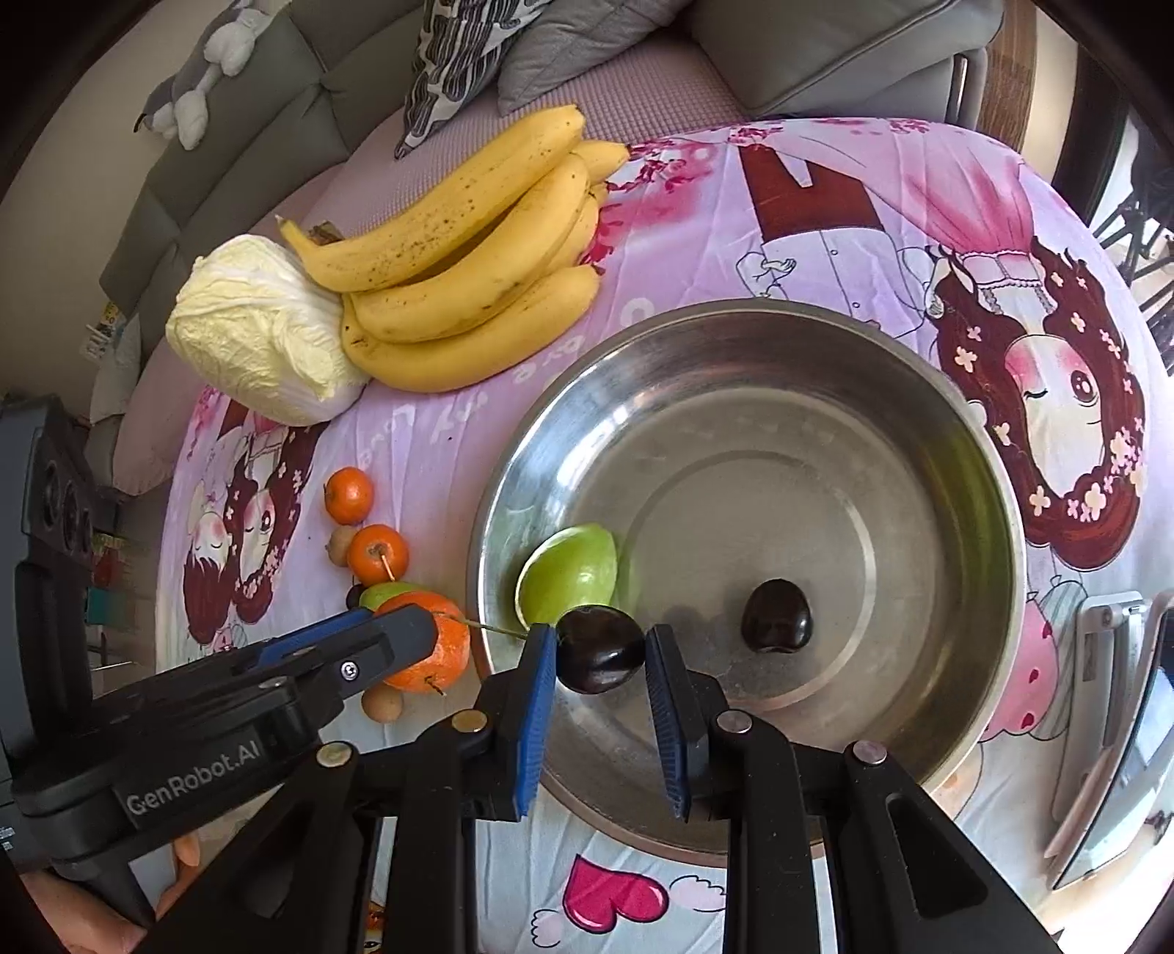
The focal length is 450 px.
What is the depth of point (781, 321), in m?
0.17
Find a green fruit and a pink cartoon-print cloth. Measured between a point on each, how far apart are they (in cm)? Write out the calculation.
Green fruit: at (569, 571), depth ≈ 18.1 cm
Pink cartoon-print cloth: at (919, 230), depth ≈ 17.6 cm
Difference in the image plane ≈ 28.3 cm
Depth difference = 18.1 − 17.6 = 0.5 cm
Total distance = √(difference in the image plane² + depth difference²) = √(28.3² + 0.5²) = 28.3 cm
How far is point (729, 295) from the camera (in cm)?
21.4
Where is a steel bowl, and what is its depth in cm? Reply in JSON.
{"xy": [743, 445], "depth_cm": 19.6}
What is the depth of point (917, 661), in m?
0.15
